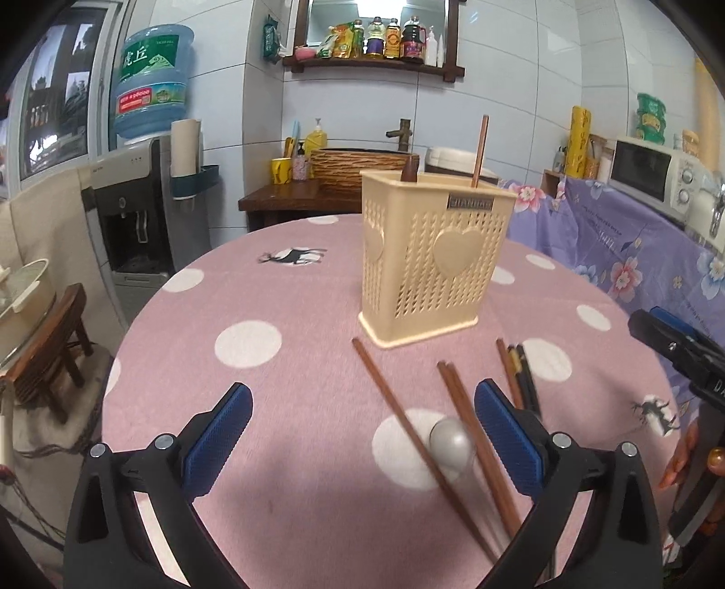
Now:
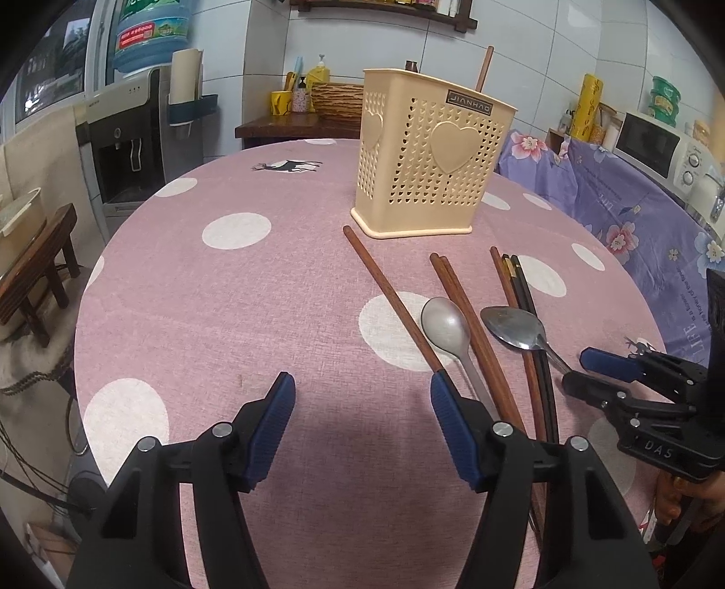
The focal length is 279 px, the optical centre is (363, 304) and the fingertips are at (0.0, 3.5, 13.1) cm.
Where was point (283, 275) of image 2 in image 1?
[298, 400]
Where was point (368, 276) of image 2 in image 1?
[379, 396]
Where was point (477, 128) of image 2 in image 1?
[479, 227]
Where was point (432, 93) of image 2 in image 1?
[433, 202]
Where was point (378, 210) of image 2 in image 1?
[385, 323]
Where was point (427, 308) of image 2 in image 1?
[434, 431]
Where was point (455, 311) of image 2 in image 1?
[461, 431]
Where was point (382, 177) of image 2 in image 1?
[387, 294]
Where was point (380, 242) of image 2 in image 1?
[388, 352]
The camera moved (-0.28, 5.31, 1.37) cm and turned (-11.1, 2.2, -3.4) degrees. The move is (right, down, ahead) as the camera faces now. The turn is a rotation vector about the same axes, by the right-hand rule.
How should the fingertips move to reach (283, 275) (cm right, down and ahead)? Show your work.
Same point in image 1: (298, 400)
Lens distortion: too large to triangulate
Depth by eye ≈ 20.4 cm
Right of the camera ≈ -6.1 cm
Down from the camera ≈ -2.2 cm
Offset = (right, down, depth) − fingertips = (-6.1, -2.2, 20.4) − (0.0, 3.5, 13.1) = (-6.1, -5.7, 7.3) cm
Between the fingers? no
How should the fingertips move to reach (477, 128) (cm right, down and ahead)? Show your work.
Same point in image 1: (479, 227)
Lens distortion: too large to triangulate
Depth by eye ≈ 19.7 cm
Right of the camera ≈ 10.2 cm
Down from the camera ≈ -15.7 cm
Offset = (right, down, depth) − fingertips = (10.2, -15.7, 19.7) − (0.0, 3.5, 13.1) = (10.2, -19.2, 6.6) cm
Between the fingers? no
